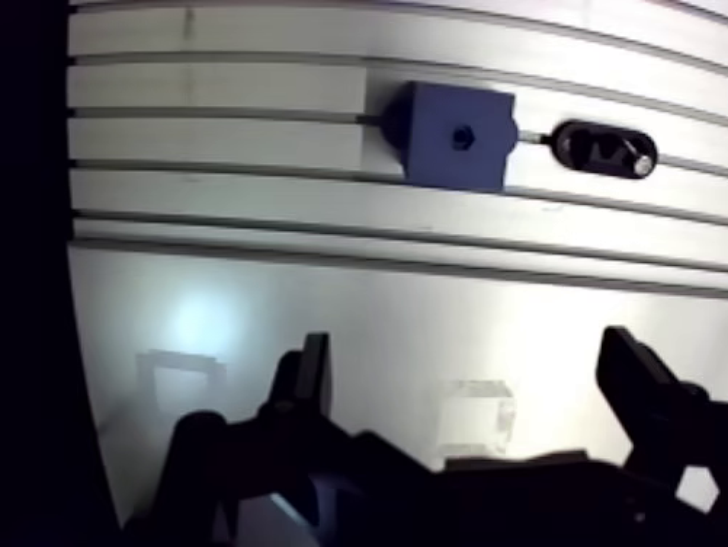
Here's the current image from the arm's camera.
The real-world distance between the point at x=291, y=234 and the point at x=561, y=386 is approximately 31.0 centimeters.
The depth at the point at x=291, y=234 is 50.1 centimeters.
By my estimate, the point at x=565, y=125 is 45.3 centimeters from the camera.
The picture puts the point at x=722, y=213 at a depth of 47.9 centimeters.
A straight line from the point at x=565, y=125 to the point at x=454, y=378 would be 26.3 centimeters long.
Of the point at x=561, y=386 and the point at x=446, y=130, the one sitting further away is the point at x=561, y=386.
The point at x=606, y=450 is at a depth of 57.1 centimeters.
The point at x=454, y=378 has a depth from the camera of 53.9 centimeters.
